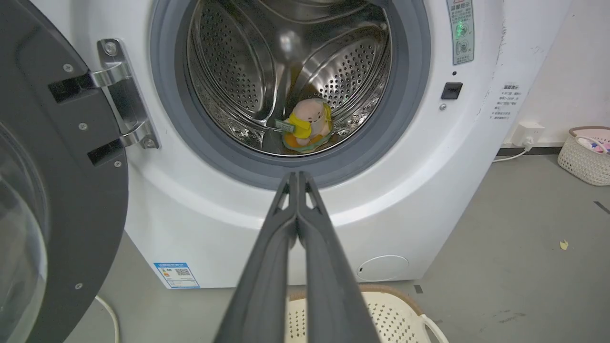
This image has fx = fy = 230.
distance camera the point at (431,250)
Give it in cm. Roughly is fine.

about 50 centimetres

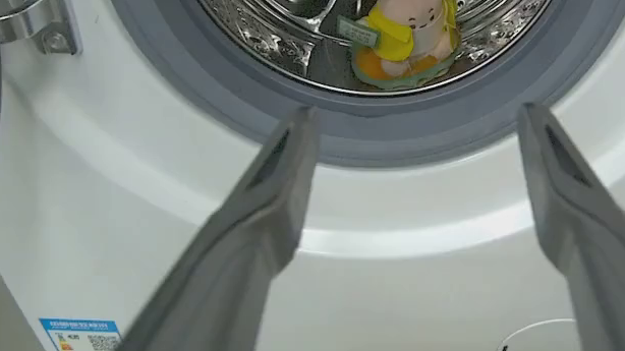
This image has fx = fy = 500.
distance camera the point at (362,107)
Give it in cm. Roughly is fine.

about 43 centimetres

